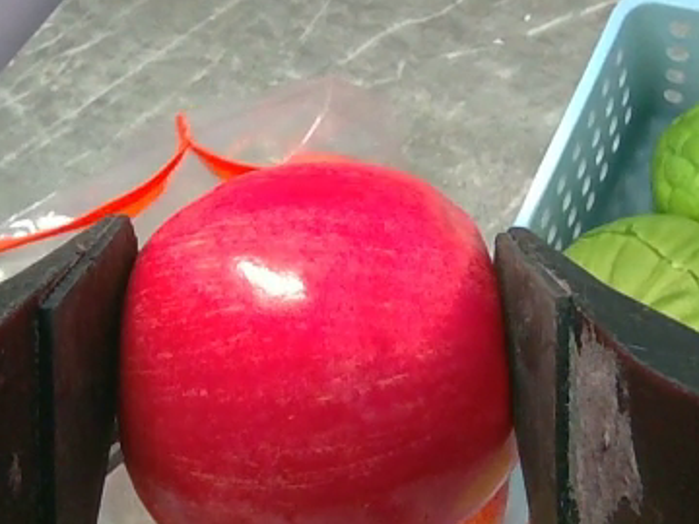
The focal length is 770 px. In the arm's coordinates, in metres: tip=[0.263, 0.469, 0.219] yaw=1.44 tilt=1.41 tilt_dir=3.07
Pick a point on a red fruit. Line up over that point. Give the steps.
Red fruit: at (313, 416)
Where the gripper would land: (336, 235)
Offset right in the image ≈ 0.005 m (measured parallel to the ground, though from here the point appears left of the landing spot)
Offset up in the image ≈ -0.038 m
Image right, in the arm's axes = (cos(yaw), sin(yaw)) = (cos(1.44), sin(1.44)) = (0.130, 0.991)
Image up, in the arm's axes = (-sin(yaw), cos(yaw)) = (-0.991, 0.130)
Move = offset right × image right + offset up × image up = 0.005 × (0.130, 0.991) + (-0.038) × (-0.991, 0.130) = (0.038, 0.000) m
Goal = tip + move = (0.263, 0.469) + (0.038, 0.000) = (0.301, 0.469) m
Length of the move = √(0.038² + 0.000²) = 0.038 m
Already lined up (within 0.02 m)? 0.038 ≥ 0.02, so no
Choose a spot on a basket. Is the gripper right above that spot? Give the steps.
Basket: at (676, 43)
Where the gripper would land: (336, 235)
Offset right in the image ≈ 0.089 m
Offset up in the image ≈ 0.129 m
Image right, in the arm's axes = (cos(yaw), sin(yaw)) = (cos(1.44), sin(1.44)) = (0.130, 0.991)
Image up, in the arm's axes = (-sin(yaw), cos(yaw)) = (-0.991, 0.130)
Move = offset right × image right + offset up × image up = 0.089 × (0.130, 0.991) + 0.129 × (-0.991, 0.130) = (-0.116, 0.105) m
Goal = tip + move = (0.263, 0.469) + (-0.116, 0.105) = (0.147, 0.574) m
Length of the move = √((-0.116)² + 0.105²) = 0.156 m
Lined up (within 0.02 m)? 0.156 ≥ 0.02, so no
